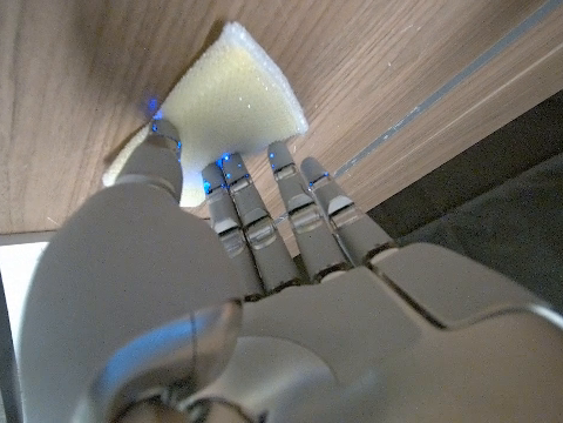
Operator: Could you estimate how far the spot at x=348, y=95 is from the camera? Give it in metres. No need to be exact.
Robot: About 0.20 metres.
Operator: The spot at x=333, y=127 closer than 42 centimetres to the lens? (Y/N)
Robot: Y.
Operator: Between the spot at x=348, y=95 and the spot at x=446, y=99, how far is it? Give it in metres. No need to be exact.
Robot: About 0.14 metres.
